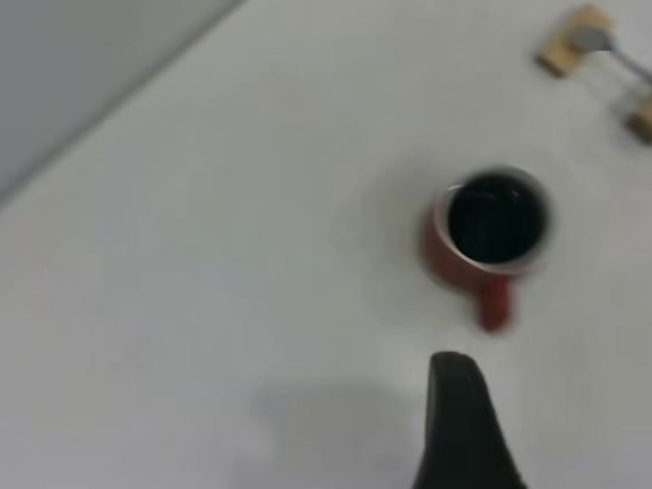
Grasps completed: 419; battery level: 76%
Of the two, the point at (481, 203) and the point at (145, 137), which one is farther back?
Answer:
The point at (145, 137).
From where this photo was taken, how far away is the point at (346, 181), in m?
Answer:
0.579 m.
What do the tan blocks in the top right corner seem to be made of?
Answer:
Probably wood
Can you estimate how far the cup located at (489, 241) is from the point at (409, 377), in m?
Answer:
0.122 m.
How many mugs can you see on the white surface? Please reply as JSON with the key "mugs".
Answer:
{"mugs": 1}
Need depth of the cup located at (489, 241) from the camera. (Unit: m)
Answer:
0.525 m.
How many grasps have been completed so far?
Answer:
So far, 419 grasps have been completed.
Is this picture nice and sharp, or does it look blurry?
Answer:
The picture looks blurry, with soft edges throughout.
